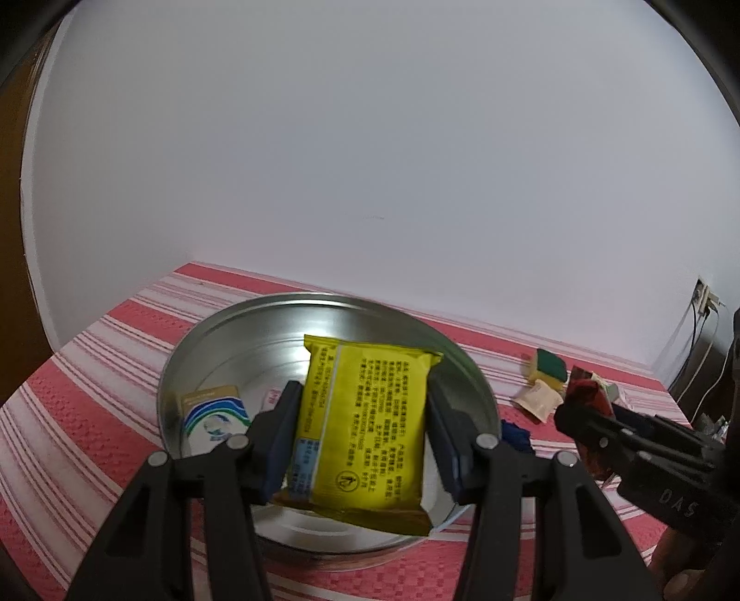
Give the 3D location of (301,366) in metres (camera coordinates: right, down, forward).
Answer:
(-0.070, 0.049, 0.298)

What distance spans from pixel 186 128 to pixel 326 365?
0.58m

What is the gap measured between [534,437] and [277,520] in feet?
0.90

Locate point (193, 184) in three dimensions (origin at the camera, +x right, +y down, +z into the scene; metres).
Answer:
(-0.337, -0.263, 0.431)

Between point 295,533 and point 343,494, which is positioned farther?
point 295,533

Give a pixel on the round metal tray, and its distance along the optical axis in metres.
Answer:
[222, 333], 0.251 metres

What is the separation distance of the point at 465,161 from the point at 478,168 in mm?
23

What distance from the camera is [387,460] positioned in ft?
0.29

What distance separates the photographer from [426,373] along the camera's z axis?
0.361 feet

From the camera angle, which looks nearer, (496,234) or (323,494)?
(323,494)

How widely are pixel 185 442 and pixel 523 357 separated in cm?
46.1

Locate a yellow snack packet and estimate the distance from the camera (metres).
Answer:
[366, 416], 0.099 metres

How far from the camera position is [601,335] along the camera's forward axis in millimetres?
452

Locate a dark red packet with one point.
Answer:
(588,393)

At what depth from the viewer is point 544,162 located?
0.33m

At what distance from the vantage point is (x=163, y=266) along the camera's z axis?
1.734 ft

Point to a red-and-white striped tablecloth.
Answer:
(93,370)

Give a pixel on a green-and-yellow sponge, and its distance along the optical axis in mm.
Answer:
(551, 368), 345 mm

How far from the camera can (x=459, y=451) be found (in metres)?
0.07

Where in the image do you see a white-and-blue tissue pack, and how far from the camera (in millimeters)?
(215, 416), 173 millimeters

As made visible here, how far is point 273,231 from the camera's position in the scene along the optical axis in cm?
46.2

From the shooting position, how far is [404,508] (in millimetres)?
79

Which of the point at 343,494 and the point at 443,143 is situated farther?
the point at 443,143
